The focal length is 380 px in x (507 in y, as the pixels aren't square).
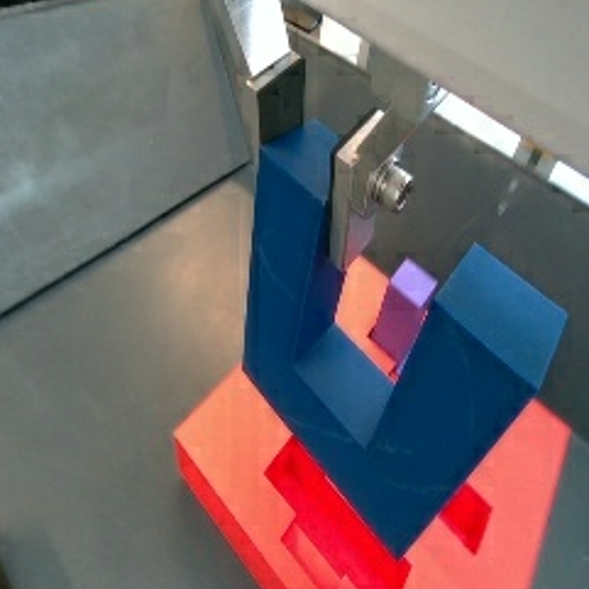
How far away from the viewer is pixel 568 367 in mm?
376

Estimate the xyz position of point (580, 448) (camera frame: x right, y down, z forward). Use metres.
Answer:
(0.283, 0.115, 0.377)

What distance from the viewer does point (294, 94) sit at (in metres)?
0.133

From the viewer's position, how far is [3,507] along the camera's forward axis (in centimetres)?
28.7

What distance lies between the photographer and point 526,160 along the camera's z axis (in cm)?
36.5

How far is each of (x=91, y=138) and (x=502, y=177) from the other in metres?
0.444

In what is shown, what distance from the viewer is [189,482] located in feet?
1.006

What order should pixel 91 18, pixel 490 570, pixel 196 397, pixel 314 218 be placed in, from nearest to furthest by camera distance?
pixel 314 218 < pixel 490 570 < pixel 196 397 < pixel 91 18

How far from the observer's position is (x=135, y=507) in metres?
0.298

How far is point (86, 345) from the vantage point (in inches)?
14.52

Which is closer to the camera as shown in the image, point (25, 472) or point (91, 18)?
point (25, 472)

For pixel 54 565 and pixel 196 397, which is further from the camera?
pixel 196 397

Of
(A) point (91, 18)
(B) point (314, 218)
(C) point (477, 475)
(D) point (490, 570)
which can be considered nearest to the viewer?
(B) point (314, 218)

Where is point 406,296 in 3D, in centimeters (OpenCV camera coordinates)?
(8.9, 0.1, 30.4)

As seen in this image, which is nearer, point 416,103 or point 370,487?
point 416,103

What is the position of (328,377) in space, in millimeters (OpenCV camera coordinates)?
(15, 27, 163)

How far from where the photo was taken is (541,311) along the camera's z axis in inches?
4.19

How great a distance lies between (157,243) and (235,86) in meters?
0.217

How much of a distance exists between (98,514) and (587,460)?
0.444 metres

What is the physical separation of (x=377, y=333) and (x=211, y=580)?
0.651 ft

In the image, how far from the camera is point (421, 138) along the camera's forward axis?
1.355 feet

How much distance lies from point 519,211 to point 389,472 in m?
0.316

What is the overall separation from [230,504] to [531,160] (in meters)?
0.357
